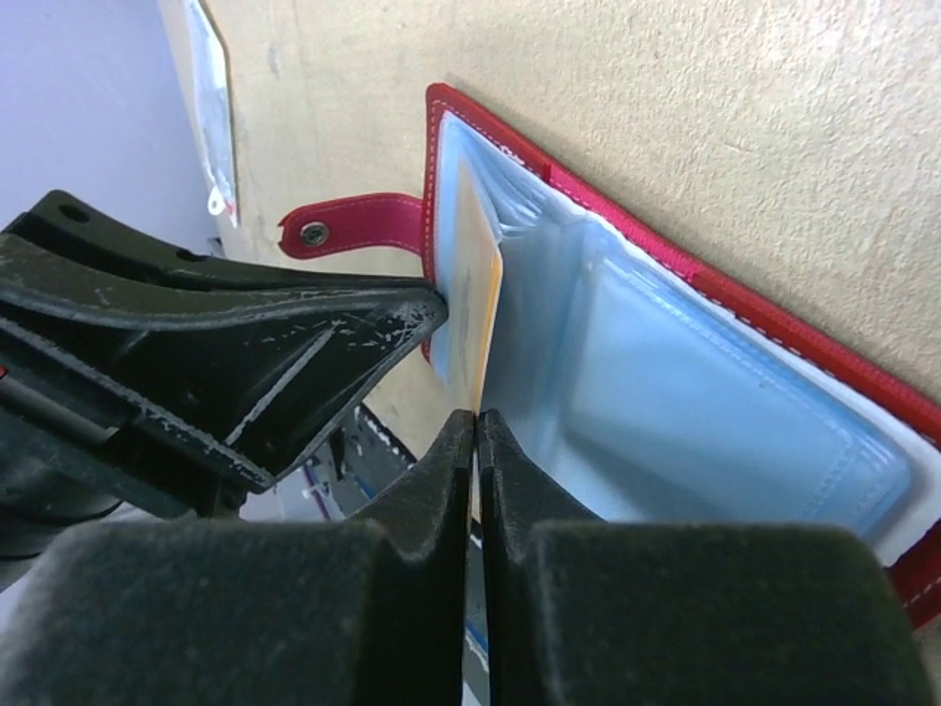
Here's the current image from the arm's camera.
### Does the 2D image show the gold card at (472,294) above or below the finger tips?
above

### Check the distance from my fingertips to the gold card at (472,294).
3.6 centimetres

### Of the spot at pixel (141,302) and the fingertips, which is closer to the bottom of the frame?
the fingertips

